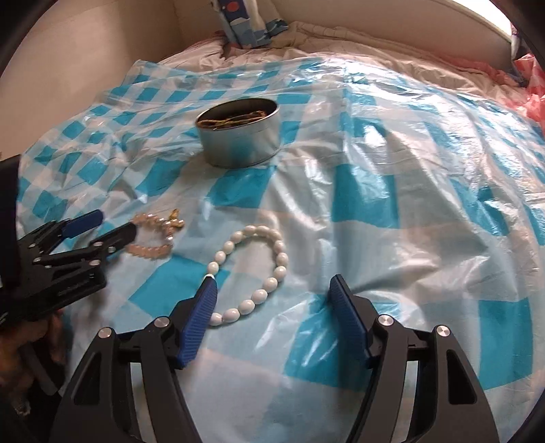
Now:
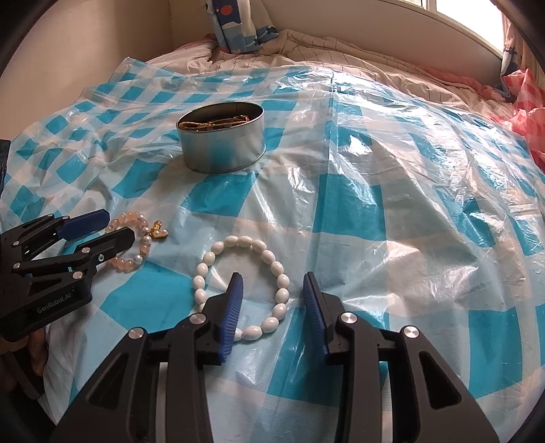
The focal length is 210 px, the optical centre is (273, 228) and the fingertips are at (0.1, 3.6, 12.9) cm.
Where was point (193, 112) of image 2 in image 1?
[210, 110]
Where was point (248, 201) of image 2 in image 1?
[267, 193]
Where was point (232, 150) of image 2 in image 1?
[250, 145]
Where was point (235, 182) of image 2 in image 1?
[255, 175]
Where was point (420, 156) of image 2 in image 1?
[434, 145]
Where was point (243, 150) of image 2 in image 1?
[261, 144]
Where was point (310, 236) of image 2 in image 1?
[327, 225]
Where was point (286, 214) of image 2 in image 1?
[305, 204]
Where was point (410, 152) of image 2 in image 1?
[424, 141]
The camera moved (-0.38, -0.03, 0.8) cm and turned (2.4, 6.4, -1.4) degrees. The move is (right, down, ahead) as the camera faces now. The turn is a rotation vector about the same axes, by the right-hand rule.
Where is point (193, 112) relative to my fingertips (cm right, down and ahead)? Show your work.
Match in image 1: (210, 110)
Lens distortion: too large to triangulate
Depth by eye ≈ 21.7 cm
Right of the camera ≈ -9.9 cm
Down from the camera ≈ -14.3 cm
From the fingertips = (right, down, depth) - fingertips = (-9.9, -14.3, 21.7) - (0.1, 3.6, 12.9) = (-10.0, -17.9, 8.8) cm
Would the fingertips close on that exact spot? no
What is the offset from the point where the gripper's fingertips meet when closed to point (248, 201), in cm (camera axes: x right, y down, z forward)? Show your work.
Match in image 1: (267, 193)
Lens distortion: small
With the camera's turn undone = (267, 193) rotated by (-2.4, -6.4, 1.4) degrees = (244, 201)
Parallax in x = 244 - 248 = -4 px, too small to triangulate
Depth by eye ≈ 16.7 cm
Right of the camera = (x - centre x) * depth / focal length = (248 - 273) * 16.7 / 210 = -2.0 cm
Down from the camera = (y - centre y) * depth / focal length = (201 - 228) * 16.7 / 210 = -2.1 cm
From the fingertips = (right, down, depth) - fingertips = (-2.0, -2.1, 16.7) - (0.1, 3.6, 12.9) = (-2.1, -5.7, 3.8) cm
Would the fingertips close on that exact spot? no
